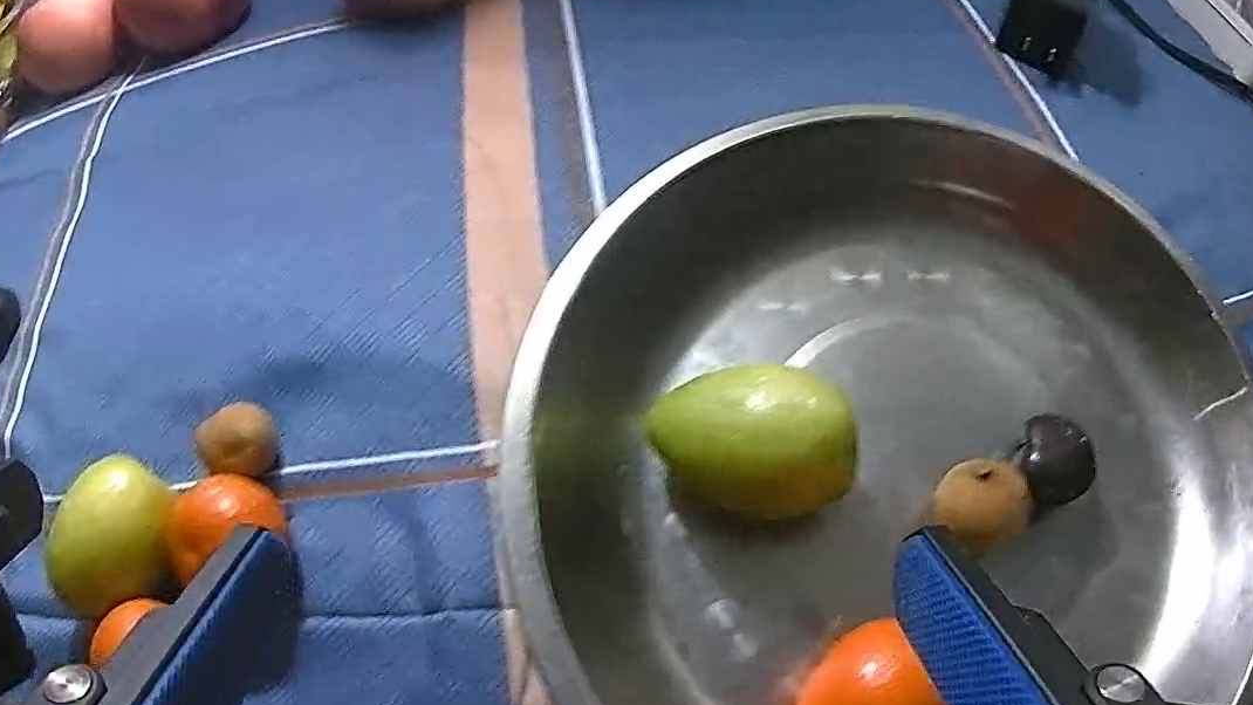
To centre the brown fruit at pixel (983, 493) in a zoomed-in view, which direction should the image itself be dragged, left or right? left
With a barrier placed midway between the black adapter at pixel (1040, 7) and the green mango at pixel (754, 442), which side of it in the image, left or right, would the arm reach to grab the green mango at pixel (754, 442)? left
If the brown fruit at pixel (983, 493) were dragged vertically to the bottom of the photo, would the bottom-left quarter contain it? no
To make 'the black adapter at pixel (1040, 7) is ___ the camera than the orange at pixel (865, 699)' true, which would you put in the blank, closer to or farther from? farther from
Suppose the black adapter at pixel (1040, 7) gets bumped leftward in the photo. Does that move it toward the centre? yes
